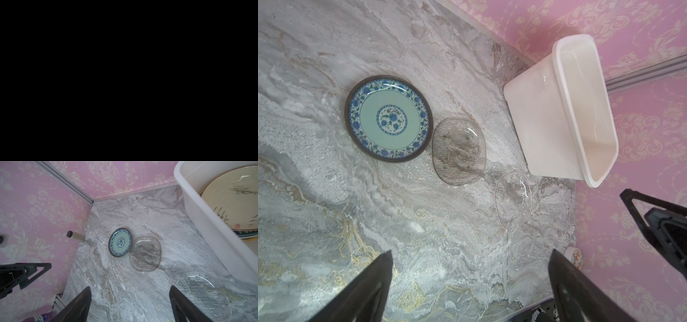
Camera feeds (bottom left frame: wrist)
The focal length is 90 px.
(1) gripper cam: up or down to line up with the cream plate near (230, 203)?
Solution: up
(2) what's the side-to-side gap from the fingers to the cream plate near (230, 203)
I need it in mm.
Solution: 299 to the right
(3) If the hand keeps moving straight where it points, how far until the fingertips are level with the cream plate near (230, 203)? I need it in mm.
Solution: 218
